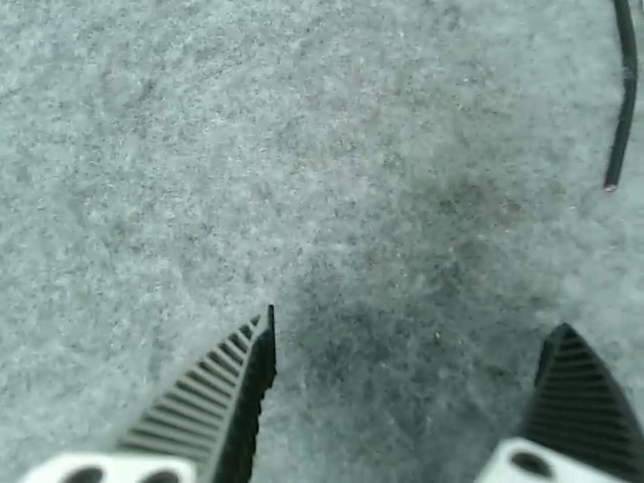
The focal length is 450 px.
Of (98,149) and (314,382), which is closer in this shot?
(314,382)

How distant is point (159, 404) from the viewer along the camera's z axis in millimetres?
91

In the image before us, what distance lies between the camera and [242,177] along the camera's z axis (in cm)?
16.2

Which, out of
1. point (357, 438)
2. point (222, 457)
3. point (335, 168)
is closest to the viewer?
point (222, 457)

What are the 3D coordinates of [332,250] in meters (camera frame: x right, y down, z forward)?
(0.004, 0.002, 0.154)

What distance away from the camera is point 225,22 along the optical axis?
180 mm

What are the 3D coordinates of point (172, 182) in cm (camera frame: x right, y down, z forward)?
(-5.3, -2.2, 16.4)

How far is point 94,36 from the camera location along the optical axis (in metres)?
0.182

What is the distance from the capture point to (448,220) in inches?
6.07

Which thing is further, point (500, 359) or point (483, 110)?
point (483, 110)

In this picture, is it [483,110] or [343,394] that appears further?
[483,110]

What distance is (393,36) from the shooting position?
0.570 feet

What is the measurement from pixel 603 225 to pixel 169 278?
0.147 m

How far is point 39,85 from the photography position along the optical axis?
0.584 feet

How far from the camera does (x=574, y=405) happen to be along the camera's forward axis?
86 millimetres

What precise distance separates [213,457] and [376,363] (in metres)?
0.074

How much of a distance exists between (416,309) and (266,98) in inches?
3.71

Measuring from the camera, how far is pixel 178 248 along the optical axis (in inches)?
6.20

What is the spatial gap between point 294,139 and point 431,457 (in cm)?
11.4

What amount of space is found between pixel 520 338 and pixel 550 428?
0.214 feet

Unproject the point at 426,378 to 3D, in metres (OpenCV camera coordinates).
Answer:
(0.033, 0.042, 0.141)

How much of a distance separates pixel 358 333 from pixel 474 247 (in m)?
0.048

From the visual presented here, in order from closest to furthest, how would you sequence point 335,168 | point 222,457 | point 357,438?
point 222,457 → point 357,438 → point 335,168
